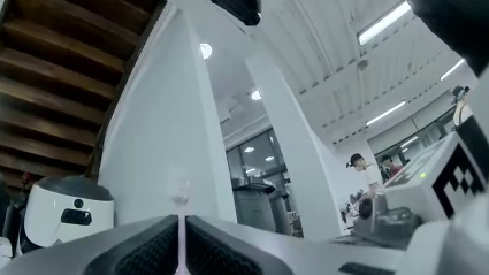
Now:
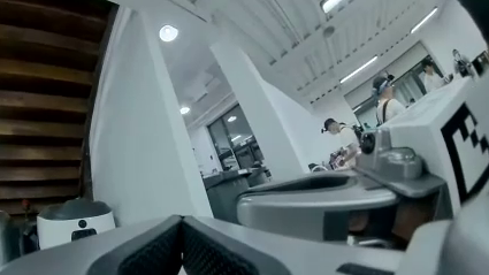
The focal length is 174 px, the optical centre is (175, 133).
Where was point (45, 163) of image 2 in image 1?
[57, 142]
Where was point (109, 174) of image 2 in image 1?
[120, 164]
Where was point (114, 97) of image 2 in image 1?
[143, 86]
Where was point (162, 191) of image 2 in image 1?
[177, 179]
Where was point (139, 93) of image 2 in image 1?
[172, 78]
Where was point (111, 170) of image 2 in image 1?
[122, 160]
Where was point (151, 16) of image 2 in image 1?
[195, 18]
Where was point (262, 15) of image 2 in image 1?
[299, 41]
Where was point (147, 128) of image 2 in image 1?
[174, 110]
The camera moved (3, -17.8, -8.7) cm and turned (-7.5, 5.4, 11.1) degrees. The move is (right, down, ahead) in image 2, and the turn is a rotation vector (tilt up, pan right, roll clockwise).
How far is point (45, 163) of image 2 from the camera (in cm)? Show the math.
In image 1: (57, 142)
Lens distortion: too large to triangulate
Estimated depth ≈ 143.7 cm
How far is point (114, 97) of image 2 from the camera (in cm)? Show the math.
In image 1: (143, 86)
Lens distortion: small
Without the rotation = (143, 86) rotated by (7.5, -5.4, -11.1) degrees = (113, 68)
Parallax in y = 68 − 97 = -29 px
Pixels from centre = 68 − 133 = -65 px
Depth = (focal length × move down − pixels from centre × move ahead) ÷ parallax = (174 × (-17.8) − (-65) × (-8.7)) ÷ (-29) = (-3097.2 − 565.5) ÷ (-29) = -3662.7 ÷ (-29) = 126.3 cm
